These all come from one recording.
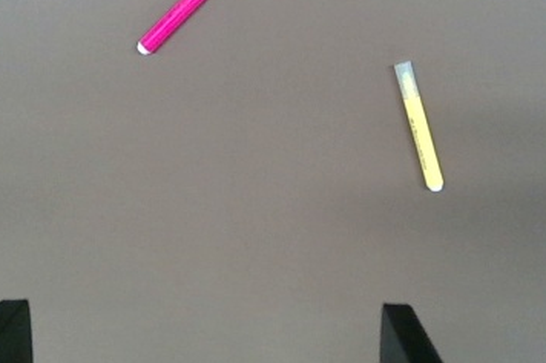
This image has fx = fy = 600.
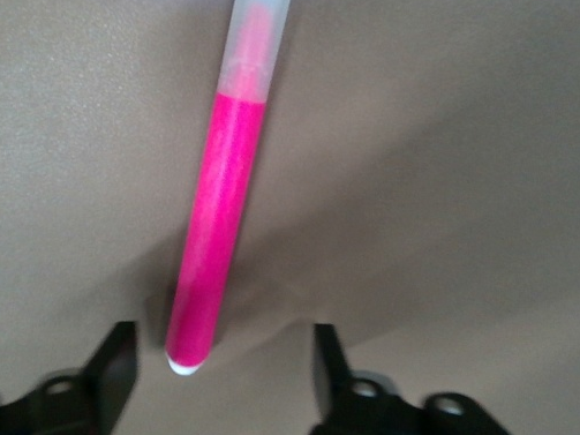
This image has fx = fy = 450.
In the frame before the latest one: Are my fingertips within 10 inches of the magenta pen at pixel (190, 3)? nope
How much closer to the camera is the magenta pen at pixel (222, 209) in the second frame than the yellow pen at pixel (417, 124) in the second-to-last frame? 17.2 inches
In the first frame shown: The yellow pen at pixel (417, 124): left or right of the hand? right
